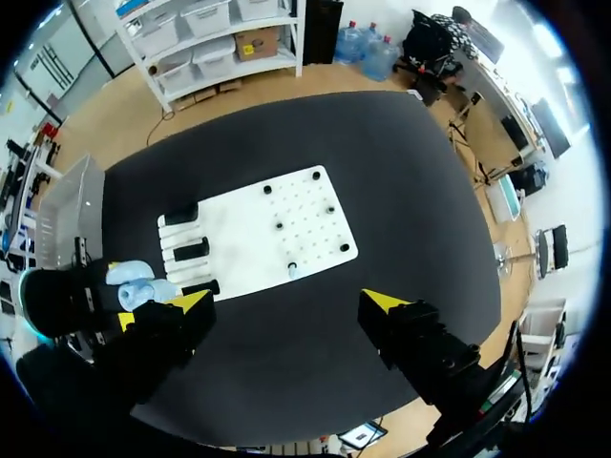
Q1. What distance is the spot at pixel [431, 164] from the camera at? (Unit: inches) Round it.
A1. 14 inches, roughly.

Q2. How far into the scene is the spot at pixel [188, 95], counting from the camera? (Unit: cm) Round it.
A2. The camera is 128 centimeters from the spot at pixel [188, 95].

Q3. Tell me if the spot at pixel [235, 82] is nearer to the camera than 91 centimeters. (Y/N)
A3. N

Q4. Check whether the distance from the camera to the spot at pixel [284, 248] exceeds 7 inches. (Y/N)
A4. Y

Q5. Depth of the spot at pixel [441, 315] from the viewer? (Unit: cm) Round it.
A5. Roughly 27 centimeters.

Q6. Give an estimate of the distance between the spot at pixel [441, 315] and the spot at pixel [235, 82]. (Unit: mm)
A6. They're about 1816 millimeters apart.

